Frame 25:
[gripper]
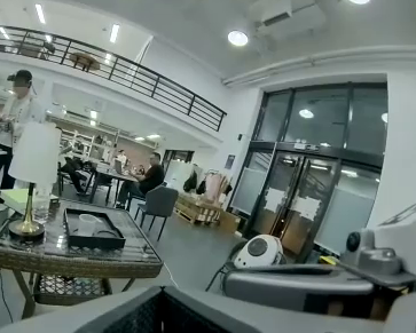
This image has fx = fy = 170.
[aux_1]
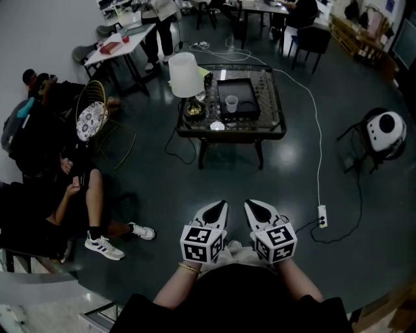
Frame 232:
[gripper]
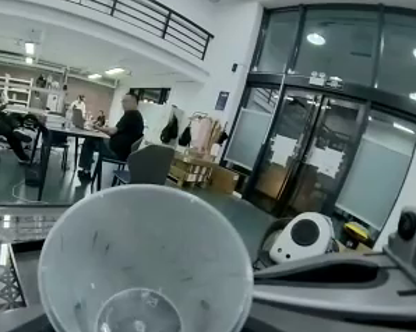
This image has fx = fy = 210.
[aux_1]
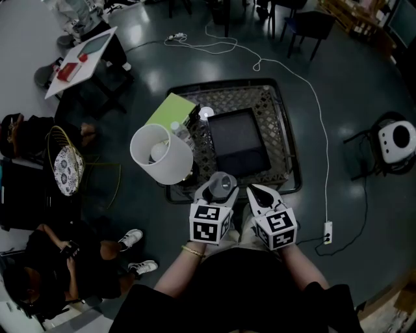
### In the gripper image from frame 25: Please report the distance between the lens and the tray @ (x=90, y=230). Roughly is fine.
Looks like 0.5 metres.

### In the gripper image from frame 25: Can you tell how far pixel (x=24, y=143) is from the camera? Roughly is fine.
Close to 0.3 metres.

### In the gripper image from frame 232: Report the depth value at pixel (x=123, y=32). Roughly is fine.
Maybe 3.6 metres.

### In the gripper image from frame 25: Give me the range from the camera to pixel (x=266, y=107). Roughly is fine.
5.6 metres, roughly.

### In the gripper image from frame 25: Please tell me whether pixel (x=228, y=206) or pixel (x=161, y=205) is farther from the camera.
Pixel (x=228, y=206) is further away.

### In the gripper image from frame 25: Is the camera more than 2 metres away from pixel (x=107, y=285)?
Nope

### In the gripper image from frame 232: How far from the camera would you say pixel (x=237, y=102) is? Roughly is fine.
Estimated at 4.9 metres.

